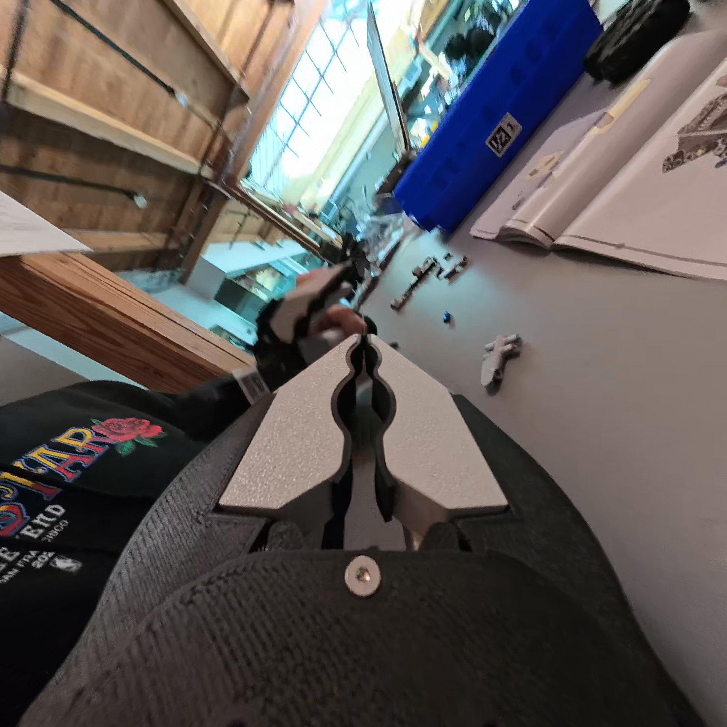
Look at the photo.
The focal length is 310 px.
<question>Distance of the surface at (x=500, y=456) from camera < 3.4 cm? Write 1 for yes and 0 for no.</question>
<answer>0</answer>
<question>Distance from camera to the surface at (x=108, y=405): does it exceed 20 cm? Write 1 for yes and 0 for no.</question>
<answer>1</answer>
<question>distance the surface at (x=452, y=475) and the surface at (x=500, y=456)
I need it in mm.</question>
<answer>Approximately 14 mm</answer>
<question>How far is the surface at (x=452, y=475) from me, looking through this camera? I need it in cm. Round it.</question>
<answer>Approximately 7 cm</answer>
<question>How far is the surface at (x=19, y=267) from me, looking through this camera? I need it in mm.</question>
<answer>Approximately 720 mm</answer>
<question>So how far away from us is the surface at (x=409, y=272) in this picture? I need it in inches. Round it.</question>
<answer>Approximately 22 in</answer>
